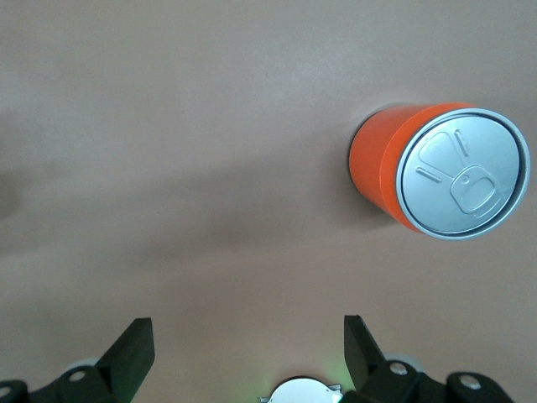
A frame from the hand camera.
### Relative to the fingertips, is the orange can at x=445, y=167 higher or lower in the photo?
higher

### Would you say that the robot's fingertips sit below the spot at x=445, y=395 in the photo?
no

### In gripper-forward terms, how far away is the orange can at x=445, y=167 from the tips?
0.240 meters

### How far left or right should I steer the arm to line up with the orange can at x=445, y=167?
right: 0.227 meters

